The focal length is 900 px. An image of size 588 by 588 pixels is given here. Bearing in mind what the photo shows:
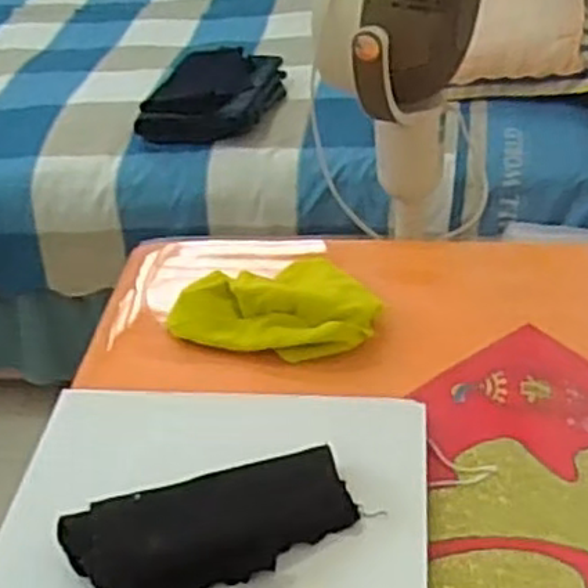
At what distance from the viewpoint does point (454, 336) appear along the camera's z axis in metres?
0.814

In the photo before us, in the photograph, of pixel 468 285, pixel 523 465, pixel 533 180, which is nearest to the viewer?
pixel 523 465

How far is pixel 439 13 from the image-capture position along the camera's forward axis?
104.5 centimetres

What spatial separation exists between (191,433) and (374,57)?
539 mm

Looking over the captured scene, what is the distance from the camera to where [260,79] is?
5.357 feet

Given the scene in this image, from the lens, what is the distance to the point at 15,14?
216.4 centimetres

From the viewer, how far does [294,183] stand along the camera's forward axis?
154.8cm

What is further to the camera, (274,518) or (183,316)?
(183,316)

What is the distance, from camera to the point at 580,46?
1603mm

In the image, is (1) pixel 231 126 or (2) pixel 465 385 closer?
(2) pixel 465 385

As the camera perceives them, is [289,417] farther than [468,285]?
No

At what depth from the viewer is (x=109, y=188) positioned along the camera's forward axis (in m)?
1.578

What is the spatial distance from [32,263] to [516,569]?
4.148ft

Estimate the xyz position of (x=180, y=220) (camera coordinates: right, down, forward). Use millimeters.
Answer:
(-198, -128, 1564)

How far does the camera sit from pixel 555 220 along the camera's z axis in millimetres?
1451

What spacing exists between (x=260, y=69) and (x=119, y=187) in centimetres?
34.6

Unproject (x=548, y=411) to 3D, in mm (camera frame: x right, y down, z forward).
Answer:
(203, 94, 725)

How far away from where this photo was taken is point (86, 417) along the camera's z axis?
2.297ft

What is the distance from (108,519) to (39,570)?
0.073 metres

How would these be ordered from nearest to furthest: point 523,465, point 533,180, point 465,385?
point 523,465, point 465,385, point 533,180

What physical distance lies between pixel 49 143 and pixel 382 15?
0.793 meters

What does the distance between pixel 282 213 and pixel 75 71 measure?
639 mm

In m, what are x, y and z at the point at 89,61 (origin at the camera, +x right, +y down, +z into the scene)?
(-0.440, -0.499, 1.922)
